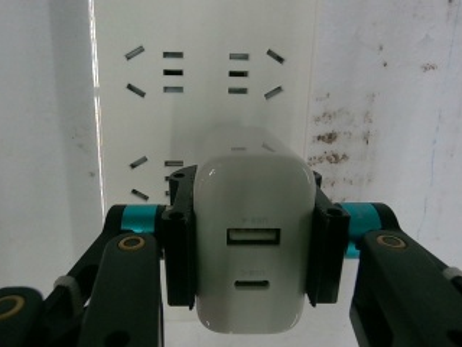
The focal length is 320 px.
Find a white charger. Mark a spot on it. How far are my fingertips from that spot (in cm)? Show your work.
Where the fingertips would meet: at (233, 191), depth ≈ 11.2 cm
White charger: at (254, 184), depth ≈ 7.7 cm
Ahead = object depth - fingertip depth = 7.7 - 11.2 = -3.5 cm
Right of the fingertips ≈ 0.2 cm
Down from the fingertips ≈ -0.4 cm
Total distance = √(ahead² + right² + down²) = √((-3.5)² + 0.2² + (-0.4)²) = 3.5 cm
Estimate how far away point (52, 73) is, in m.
0.14
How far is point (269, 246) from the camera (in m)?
0.08
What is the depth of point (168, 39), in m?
0.12
